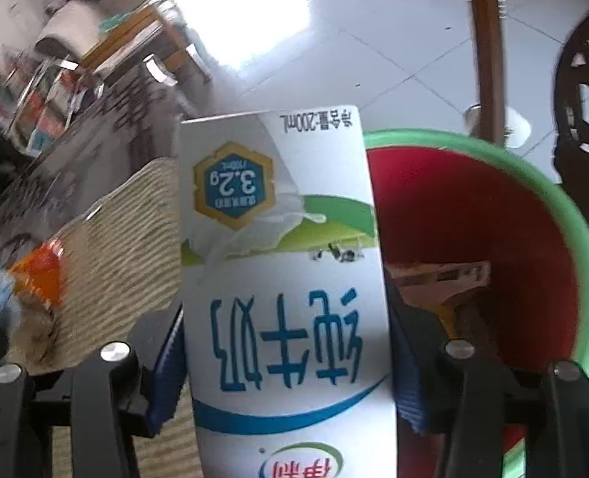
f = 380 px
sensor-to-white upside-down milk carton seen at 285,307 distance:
9.3 centimetres
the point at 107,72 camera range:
178.6 centimetres
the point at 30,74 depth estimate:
143.0 centimetres
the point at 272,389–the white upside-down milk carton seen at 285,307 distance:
2.2 centimetres
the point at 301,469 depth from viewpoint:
9.1 centimetres
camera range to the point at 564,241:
16.7 centimetres
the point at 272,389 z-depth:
9.2 centimetres
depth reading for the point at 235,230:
9.5 centimetres
